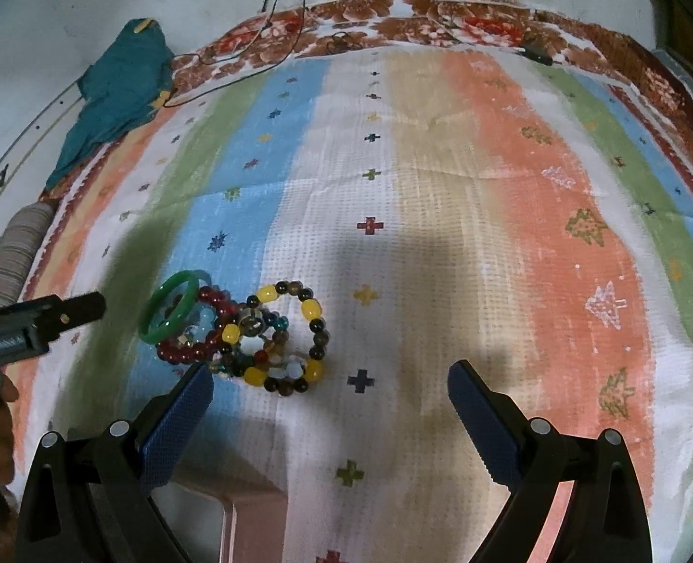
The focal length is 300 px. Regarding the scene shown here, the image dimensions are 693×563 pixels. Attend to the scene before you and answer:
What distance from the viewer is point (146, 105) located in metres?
0.54

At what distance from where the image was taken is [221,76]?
535 mm

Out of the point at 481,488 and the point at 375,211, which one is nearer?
the point at 481,488

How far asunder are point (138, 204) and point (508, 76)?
1.944ft

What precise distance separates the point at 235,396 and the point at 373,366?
96 mm

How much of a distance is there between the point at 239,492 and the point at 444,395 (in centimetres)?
12.5

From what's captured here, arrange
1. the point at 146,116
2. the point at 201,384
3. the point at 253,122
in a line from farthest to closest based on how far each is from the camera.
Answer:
the point at 146,116 > the point at 253,122 > the point at 201,384

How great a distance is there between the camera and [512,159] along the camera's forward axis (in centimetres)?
23.9

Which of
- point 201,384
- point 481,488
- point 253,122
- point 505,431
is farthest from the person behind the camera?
point 253,122

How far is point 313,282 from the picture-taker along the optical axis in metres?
0.21

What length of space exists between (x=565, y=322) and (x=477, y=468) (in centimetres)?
11.4

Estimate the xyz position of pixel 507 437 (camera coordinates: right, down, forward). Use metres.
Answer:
(0.044, 0.042, 0.064)

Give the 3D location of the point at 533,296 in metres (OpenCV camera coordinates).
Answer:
(0.131, 0.010, 0.176)

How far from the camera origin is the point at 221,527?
0.280 feet

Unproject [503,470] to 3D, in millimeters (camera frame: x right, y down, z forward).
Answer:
(44, 52, 61)

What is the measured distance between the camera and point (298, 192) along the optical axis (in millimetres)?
261

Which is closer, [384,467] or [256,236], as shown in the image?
[384,467]

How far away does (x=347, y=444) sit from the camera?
152 mm

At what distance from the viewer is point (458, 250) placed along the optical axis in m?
0.20

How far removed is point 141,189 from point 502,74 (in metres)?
0.59

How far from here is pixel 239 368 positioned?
0.18 m

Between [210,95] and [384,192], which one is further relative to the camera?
[210,95]

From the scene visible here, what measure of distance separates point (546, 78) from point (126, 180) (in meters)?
0.75
